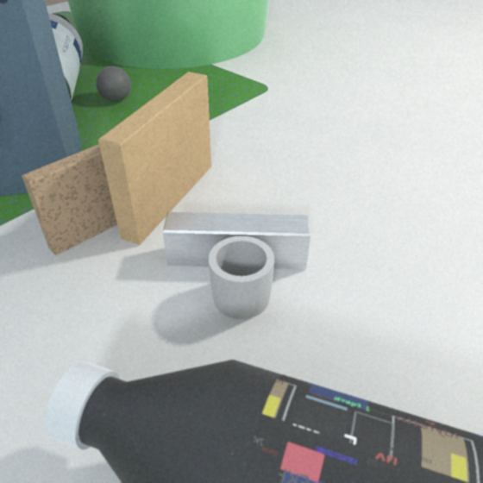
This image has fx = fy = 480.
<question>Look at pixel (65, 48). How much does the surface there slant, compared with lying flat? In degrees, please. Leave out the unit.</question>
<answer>56</answer>
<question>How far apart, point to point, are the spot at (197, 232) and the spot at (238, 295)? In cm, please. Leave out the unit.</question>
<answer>5</answer>
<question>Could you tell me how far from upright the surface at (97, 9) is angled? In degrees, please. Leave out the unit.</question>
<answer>3</answer>
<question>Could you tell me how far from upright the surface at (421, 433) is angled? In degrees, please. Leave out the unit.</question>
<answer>62</answer>
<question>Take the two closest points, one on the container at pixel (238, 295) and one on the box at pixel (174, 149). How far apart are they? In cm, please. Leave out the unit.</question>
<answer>6</answer>
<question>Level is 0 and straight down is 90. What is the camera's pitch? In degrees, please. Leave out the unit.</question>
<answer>42</answer>
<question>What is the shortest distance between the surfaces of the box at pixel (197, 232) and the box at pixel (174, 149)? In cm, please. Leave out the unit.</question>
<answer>2</answer>
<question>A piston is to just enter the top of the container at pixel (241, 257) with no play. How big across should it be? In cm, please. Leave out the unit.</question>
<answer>3</answer>
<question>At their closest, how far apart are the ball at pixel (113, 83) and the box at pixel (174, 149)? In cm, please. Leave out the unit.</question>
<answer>12</answer>
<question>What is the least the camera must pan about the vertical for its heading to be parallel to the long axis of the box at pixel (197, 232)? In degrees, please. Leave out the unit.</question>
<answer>88</answer>
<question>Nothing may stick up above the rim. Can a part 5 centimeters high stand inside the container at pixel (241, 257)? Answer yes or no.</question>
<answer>No</answer>
